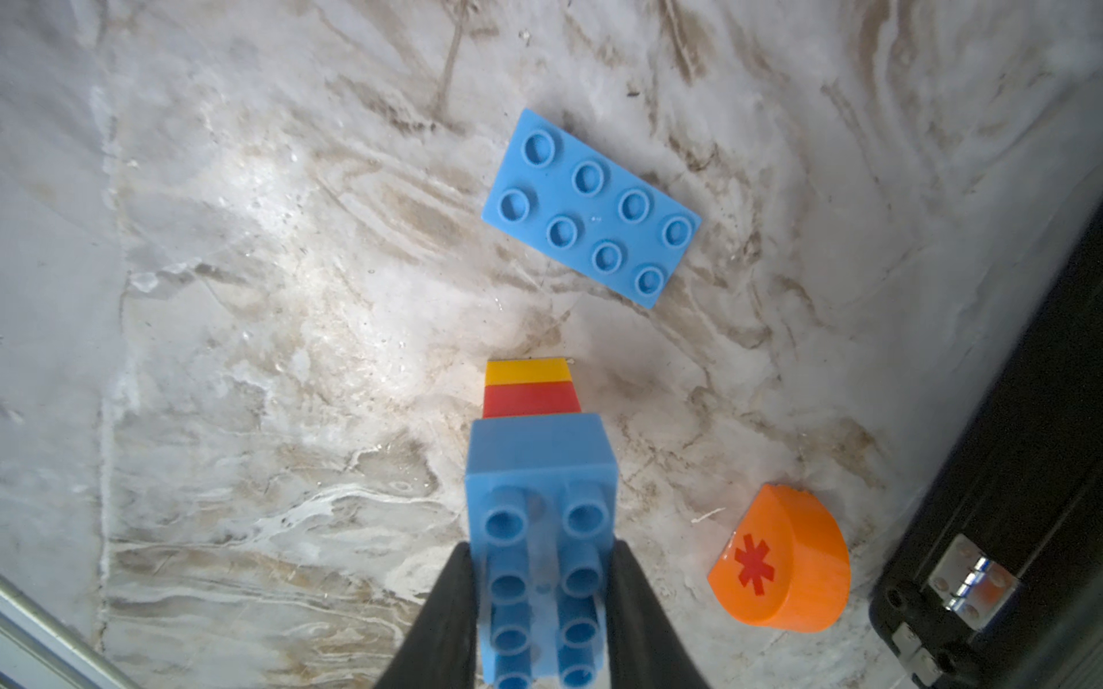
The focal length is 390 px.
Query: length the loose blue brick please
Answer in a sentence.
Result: The longest visible dimension of the loose blue brick is 63 mm.
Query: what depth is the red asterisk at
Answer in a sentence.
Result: The red asterisk has a depth from the camera of 172 mm.
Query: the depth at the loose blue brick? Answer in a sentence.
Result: The loose blue brick sits 119 mm from the camera.
